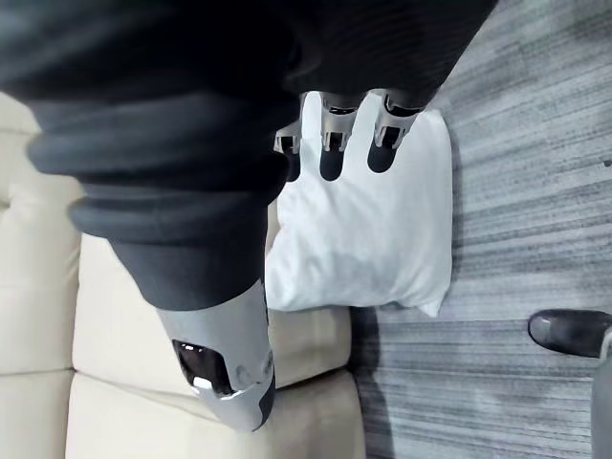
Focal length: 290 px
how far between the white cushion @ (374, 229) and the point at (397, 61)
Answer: 41.5 centimetres.
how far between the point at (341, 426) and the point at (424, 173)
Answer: 51.5 centimetres.
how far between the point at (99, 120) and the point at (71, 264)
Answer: 94.6 centimetres.
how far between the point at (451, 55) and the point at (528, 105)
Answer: 58.2 centimetres.
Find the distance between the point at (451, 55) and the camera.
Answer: 6.9 centimetres.
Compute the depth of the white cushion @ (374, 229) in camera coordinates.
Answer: 46.8 centimetres.
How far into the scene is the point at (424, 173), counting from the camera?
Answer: 53.5 centimetres.
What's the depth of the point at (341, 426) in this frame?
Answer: 56.8 centimetres.
